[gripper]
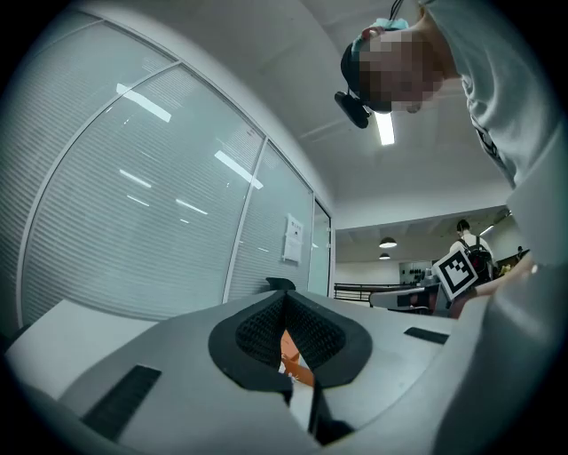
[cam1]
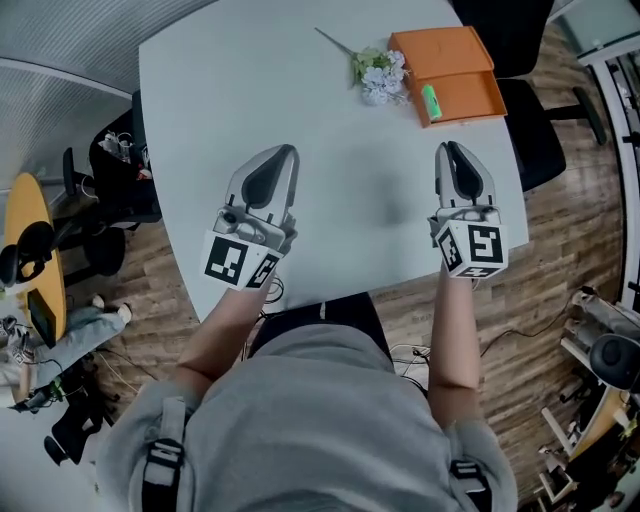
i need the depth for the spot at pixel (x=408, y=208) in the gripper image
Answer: around 2.22 m
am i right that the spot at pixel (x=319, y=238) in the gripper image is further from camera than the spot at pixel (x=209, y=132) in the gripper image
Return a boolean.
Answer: true
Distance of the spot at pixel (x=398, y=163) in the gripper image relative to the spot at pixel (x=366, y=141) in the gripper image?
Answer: around 1.17 m
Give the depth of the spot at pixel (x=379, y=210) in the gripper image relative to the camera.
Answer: around 2.59 m
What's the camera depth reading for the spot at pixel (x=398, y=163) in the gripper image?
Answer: around 2.56 m
